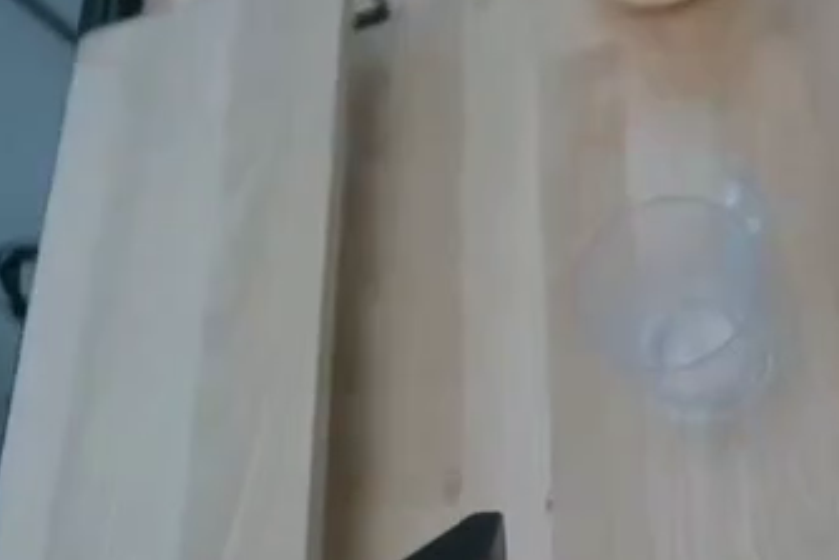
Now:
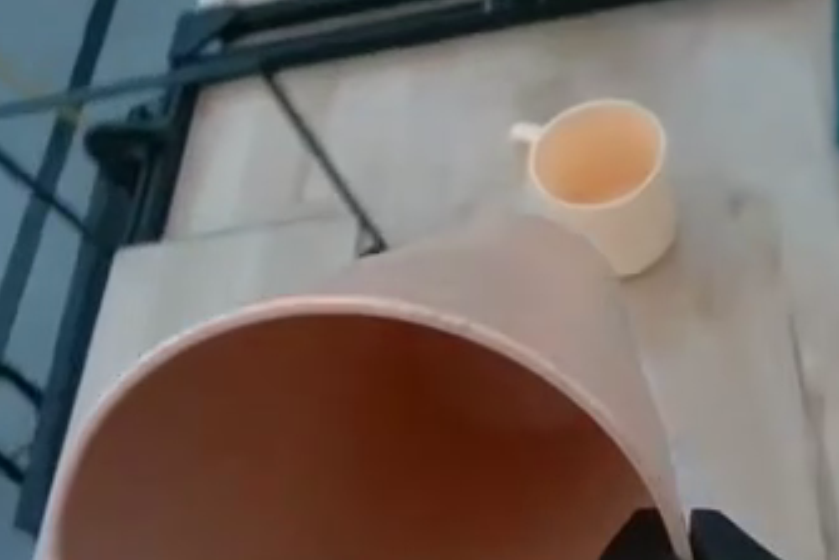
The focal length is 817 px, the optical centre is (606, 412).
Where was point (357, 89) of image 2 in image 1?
out of view
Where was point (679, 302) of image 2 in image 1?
[748, 29]
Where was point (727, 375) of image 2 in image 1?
[813, 111]
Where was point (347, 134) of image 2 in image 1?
out of view
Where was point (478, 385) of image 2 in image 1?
out of view
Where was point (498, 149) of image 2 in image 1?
out of view
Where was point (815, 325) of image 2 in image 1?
out of view
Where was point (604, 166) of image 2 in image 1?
out of view
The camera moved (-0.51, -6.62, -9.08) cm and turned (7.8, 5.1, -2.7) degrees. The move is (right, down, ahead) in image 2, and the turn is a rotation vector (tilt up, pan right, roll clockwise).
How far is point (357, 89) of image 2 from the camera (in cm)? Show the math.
In image 1: out of view, so can't triangulate
Depth by eye ≈ 69.5 cm
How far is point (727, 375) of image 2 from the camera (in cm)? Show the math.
In image 1: (813, 111)
Lens distortion: small
Without the rotation = (813, 111) rotated by (-7.8, -5.1, 2.7) degrees = (741, 244)
Parallax in y = 244 - 375 = -131 px
Pixels from centre = 244 - 412 = -168 px
Depth = (focal length · move down - pixels from centre · move ahead) / parallax = (817 · (-6.62) - (-168) · (-9.08)) / (-131) = (-5408.54 - 1525.44) / (-131) = -6933.98 / (-131) = 52.9 cm
